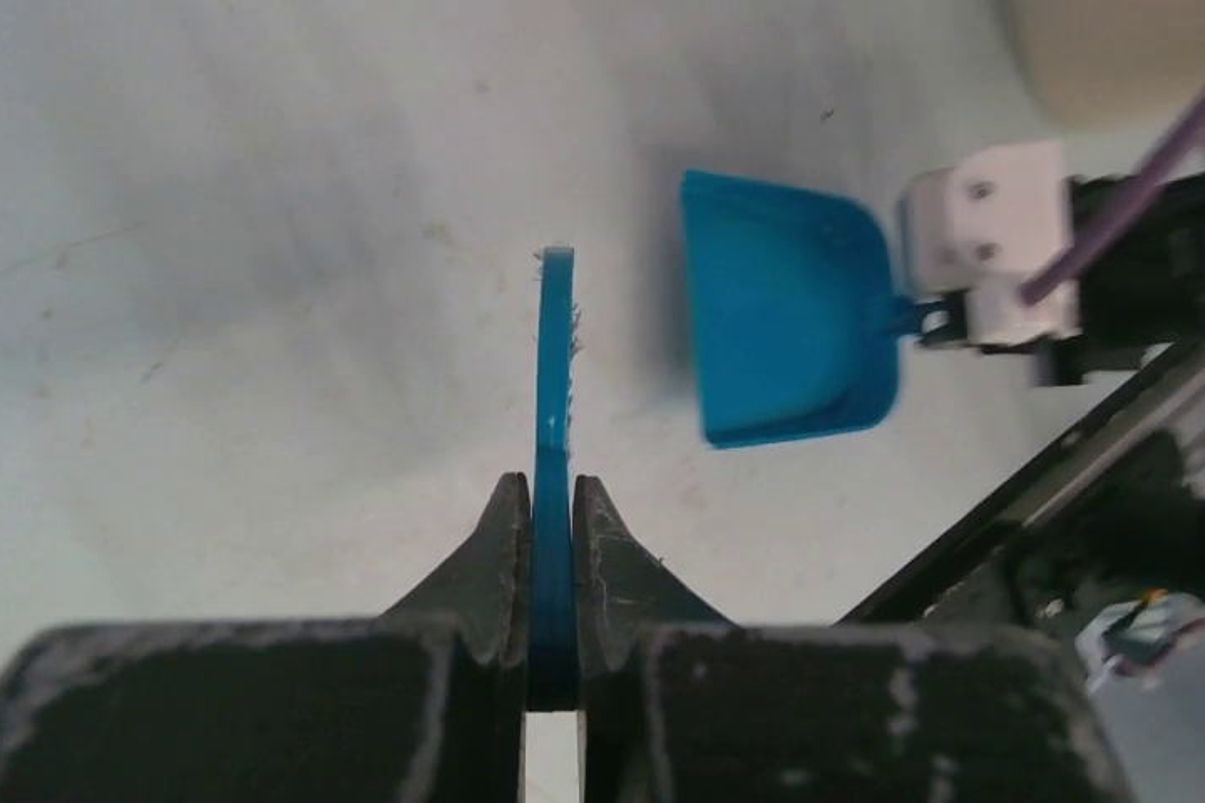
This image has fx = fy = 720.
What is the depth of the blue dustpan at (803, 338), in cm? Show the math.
Physical size ≈ 12.2 cm
Edges: (791, 188), (812, 436)
Size in pixels = √((812 - 791)² + (436 - 188)²) = 249 px
Depth = focal length × physical size / size in pixels = 720 × 12.2 / 249 = 35.3 cm
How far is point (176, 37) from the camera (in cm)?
26.8
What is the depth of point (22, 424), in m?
0.244
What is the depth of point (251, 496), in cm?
27.2
